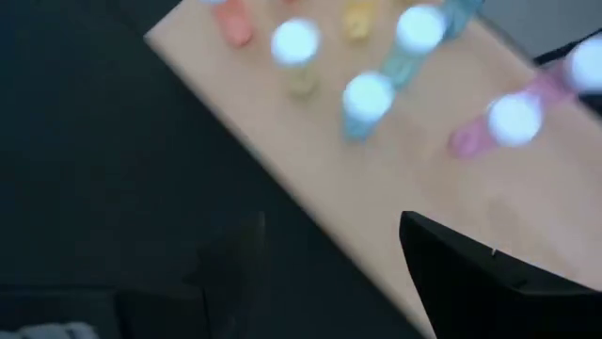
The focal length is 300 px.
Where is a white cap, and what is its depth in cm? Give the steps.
Position in the image: (295, 38)
Opposite edges: (272, 42), (319, 42)
Apparent size = 319 - 272 = 47 px
Physical size ≈ 2.7 cm
Depth = focal length · physical size / apparent size = 300 · 2.7 / 47 = 17.2 cm
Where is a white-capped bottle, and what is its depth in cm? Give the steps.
Position in the image: (420, 24)
Opposite edges: (396, 31), (427, 55)
Apparent size = √((427 - 396)² + (55 - 31)²) = 39 px
Physical size ≈ 2.3 cm
Depth = focal length · physical size / apparent size = 300 · 2.3 / 39 = 17.7 cm
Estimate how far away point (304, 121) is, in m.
0.23
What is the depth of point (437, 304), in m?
0.08
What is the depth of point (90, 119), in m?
0.29
